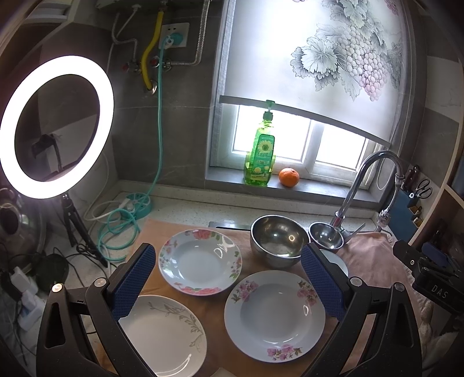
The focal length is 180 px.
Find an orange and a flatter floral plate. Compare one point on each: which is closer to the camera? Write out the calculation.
Orange: at (289, 177), depth ≈ 59.7 cm
Flatter floral plate: at (274, 312), depth ≈ 28.6 cm
Comparison: 28.6 < 59.7
Answer: flatter floral plate
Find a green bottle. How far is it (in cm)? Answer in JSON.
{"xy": [260, 160], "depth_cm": 54.5}
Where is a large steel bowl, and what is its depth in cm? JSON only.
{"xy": [277, 238], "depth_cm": 42.3}
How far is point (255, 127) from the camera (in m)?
0.632
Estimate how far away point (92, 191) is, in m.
0.455
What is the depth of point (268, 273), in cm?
34.4
